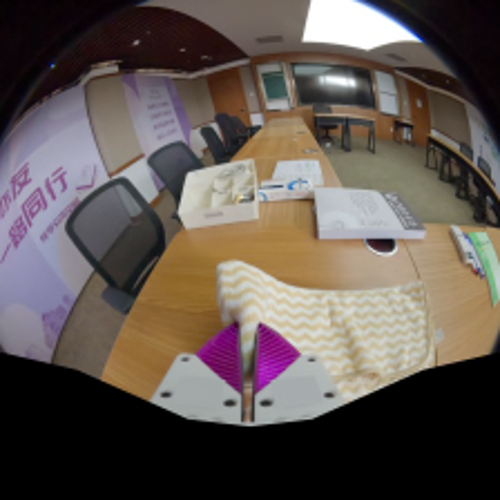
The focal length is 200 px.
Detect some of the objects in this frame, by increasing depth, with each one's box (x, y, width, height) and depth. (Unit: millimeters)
1. thick white book: [315, 188, 111, 51], 419 mm
2. white storage box: [179, 158, 80, 72], 519 mm
3. black mesh office chair: [65, 179, 100, 133], 757 mm
4. black mesh office chair: [147, 141, 56, 67], 1189 mm
5. black mesh office chair: [201, 127, 31, 38], 1658 mm
6. black mesh office chair: [214, 114, 34, 42], 2082 mm
7. black mesh office chair: [230, 116, 31, 20], 2638 mm
8. black desk: [315, 114, 60, 40], 2754 mm
9. black mesh office chair: [312, 105, 27, 38], 2829 mm

